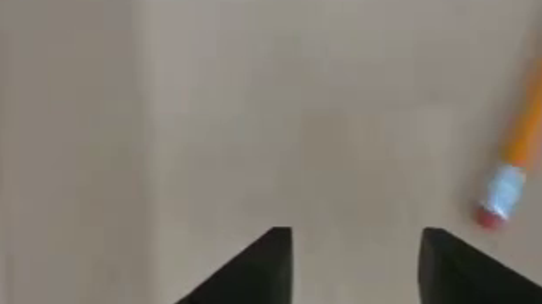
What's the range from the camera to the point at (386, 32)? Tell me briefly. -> 16.5 centimetres.
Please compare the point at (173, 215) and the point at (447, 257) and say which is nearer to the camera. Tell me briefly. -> Going with the point at (447, 257).
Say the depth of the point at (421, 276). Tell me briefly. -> About 10.5 centimetres.
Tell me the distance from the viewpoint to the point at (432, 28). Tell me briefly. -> I'd say 16.4 centimetres.
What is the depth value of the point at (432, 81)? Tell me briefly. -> Around 16.5 centimetres.
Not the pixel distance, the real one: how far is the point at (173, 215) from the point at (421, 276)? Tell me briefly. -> It comes to 9.1 centimetres.
